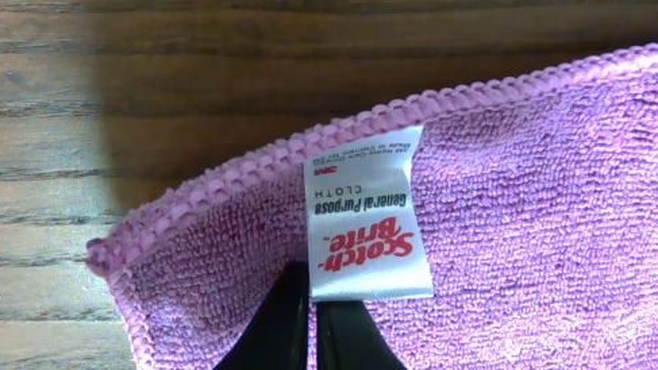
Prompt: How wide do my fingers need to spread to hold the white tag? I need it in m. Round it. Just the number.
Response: 0.02

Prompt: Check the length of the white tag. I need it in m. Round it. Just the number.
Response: 0.03

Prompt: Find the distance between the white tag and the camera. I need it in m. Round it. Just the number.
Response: 0.08

